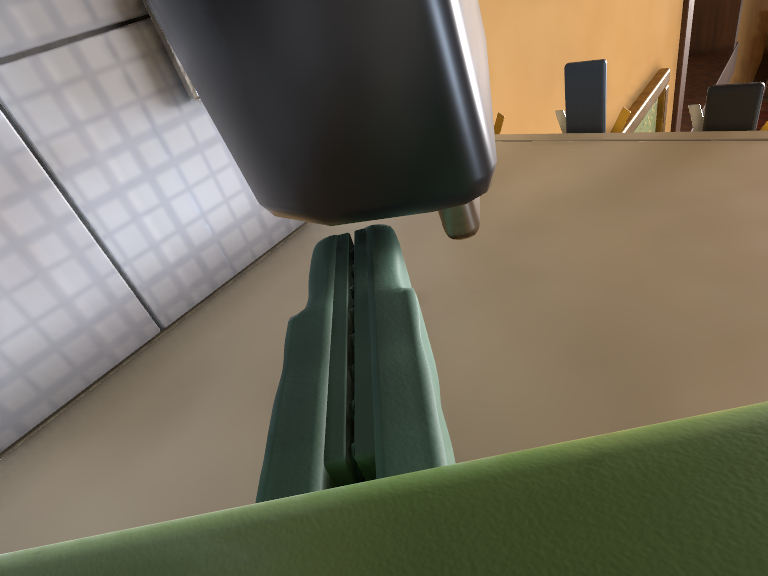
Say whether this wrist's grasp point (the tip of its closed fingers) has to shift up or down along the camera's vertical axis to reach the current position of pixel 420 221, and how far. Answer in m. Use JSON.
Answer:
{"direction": "up", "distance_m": 0.029}

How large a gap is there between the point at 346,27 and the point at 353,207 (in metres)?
0.03

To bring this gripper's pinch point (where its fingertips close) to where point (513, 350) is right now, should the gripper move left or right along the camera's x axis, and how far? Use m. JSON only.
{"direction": "right", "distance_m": 0.065}

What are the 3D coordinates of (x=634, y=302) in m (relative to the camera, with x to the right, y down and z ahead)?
(0.115, 0.007, 0.213)

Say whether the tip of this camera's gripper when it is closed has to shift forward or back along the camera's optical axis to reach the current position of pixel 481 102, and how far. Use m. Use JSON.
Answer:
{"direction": "back", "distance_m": 0.069}

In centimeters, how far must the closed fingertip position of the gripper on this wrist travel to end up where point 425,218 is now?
19.0

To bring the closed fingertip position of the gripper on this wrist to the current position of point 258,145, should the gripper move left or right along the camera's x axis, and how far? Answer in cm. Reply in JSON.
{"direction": "left", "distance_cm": 1.8}

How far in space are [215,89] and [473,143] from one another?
51 millimetres

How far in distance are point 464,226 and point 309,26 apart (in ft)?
0.21

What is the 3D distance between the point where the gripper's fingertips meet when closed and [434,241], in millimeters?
161

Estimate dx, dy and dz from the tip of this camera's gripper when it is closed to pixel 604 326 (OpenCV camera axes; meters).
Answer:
(0.105, 0.035, 0.061)

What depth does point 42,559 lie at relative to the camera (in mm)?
51

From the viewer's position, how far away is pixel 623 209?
0.27 metres

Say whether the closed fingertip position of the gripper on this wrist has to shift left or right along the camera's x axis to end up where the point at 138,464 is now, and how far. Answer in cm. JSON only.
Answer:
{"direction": "left", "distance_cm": 10.6}

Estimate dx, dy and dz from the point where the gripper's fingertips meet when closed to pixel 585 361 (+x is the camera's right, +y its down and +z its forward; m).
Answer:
(0.091, 0.048, 0.048)

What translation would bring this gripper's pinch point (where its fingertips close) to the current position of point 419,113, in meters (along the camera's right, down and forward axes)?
(0.013, -0.010, -0.072)

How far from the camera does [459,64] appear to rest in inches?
2.73

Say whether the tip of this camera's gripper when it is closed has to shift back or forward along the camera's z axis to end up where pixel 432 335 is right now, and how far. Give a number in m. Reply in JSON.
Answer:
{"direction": "forward", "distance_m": 0.085}

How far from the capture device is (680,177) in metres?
0.29

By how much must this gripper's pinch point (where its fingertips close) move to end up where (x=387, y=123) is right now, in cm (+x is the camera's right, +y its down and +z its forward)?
(0.8, -0.9, -7.0)
